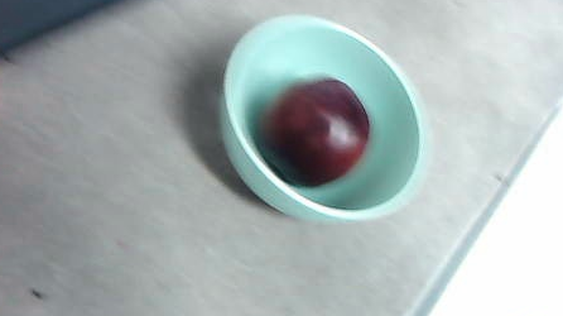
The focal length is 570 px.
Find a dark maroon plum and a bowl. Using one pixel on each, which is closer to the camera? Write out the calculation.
Dark maroon plum: at (316, 129), depth ≈ 30.3 cm
Bowl: at (288, 49), depth ≈ 33.6 cm
Comparison: 30.3 < 33.6
Answer: dark maroon plum
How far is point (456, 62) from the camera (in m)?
0.460
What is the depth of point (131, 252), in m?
0.288
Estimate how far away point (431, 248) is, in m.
0.382
